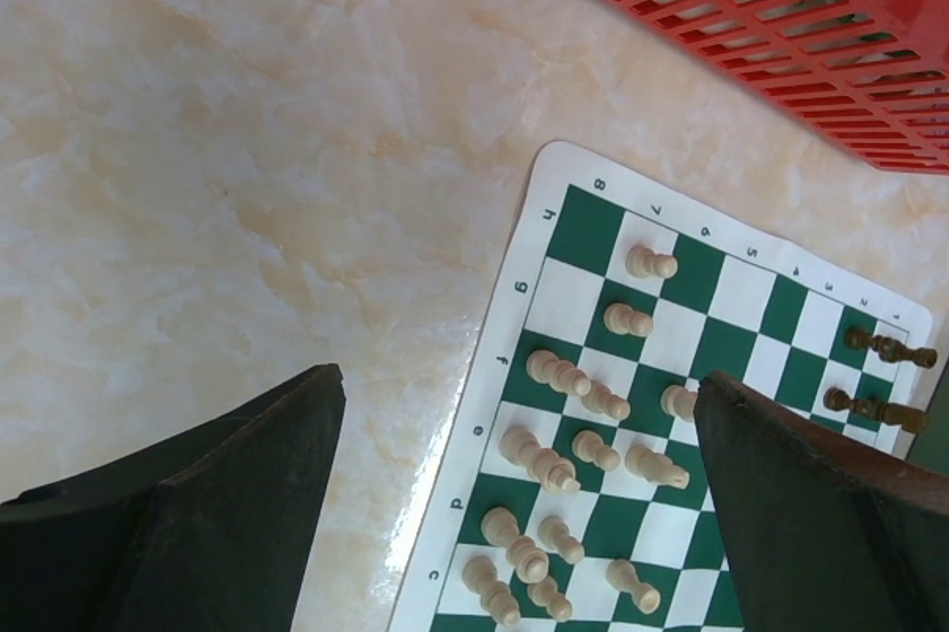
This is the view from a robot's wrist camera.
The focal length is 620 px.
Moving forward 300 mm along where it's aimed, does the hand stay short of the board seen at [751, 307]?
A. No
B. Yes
A
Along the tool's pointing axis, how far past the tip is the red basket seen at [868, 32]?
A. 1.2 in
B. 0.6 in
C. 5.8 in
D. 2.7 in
C
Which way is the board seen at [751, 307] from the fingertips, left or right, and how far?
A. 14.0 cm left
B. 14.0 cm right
B
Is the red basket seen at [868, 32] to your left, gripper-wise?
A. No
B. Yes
A
